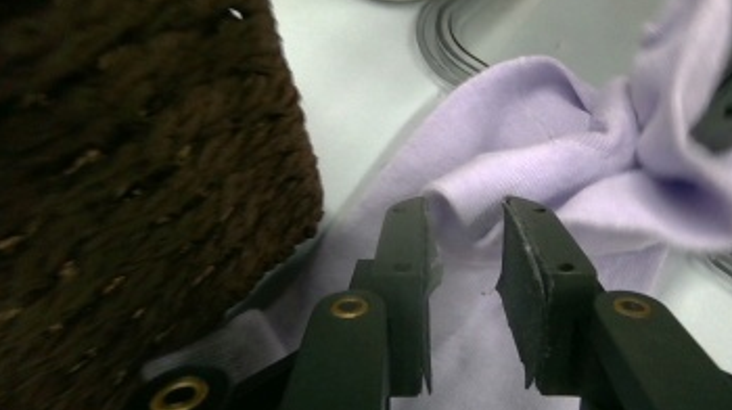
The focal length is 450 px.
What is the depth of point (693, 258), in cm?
13.5
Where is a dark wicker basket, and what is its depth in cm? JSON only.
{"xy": [149, 187], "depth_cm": 7.2}
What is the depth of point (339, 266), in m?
0.125
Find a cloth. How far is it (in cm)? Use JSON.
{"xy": [519, 124], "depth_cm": 12.9}
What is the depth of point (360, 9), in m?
0.172
